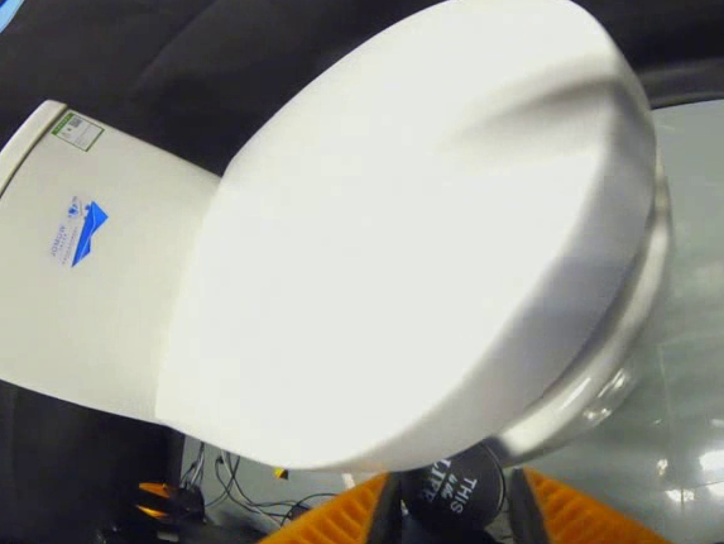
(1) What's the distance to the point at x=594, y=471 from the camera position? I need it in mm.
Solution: Around 315 millimetres
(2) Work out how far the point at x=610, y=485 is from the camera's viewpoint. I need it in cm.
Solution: Around 29.7 centimetres
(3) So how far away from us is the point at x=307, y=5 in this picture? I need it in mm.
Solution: Around 464 millimetres
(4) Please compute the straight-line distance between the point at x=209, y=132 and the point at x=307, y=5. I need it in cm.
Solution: Around 34.0 centimetres
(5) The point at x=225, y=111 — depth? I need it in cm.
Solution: Around 66.3 centimetres
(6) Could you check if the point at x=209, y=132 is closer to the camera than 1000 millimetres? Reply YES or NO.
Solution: YES
